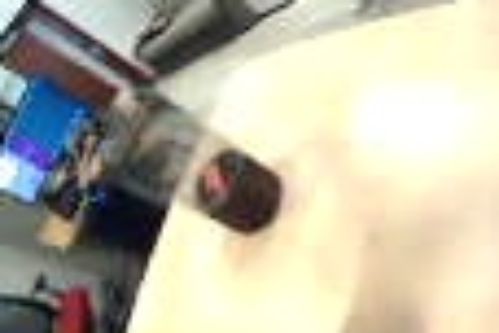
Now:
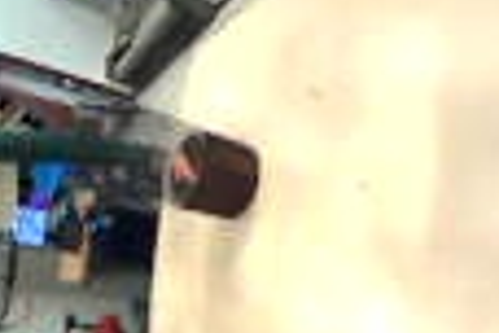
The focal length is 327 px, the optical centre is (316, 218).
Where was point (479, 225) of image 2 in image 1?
[462, 295]
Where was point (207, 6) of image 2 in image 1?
[248, 14]
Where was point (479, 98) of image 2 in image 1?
[486, 190]
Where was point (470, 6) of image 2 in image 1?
[498, 107]
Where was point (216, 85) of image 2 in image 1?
[251, 104]
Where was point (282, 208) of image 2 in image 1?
[290, 236]
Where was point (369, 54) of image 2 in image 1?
[402, 124]
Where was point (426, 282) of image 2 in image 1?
[408, 332]
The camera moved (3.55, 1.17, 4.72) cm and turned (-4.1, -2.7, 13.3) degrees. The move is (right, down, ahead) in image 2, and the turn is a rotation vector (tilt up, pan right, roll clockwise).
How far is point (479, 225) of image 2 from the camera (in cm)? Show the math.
Match in image 1: (462, 295)
Lens distortion: too large to triangulate
Estimated depth ~ 25.0 cm
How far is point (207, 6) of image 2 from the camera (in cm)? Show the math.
Match in image 1: (248, 14)
Lens distortion: too large to triangulate
Estimated depth ~ 240.6 cm
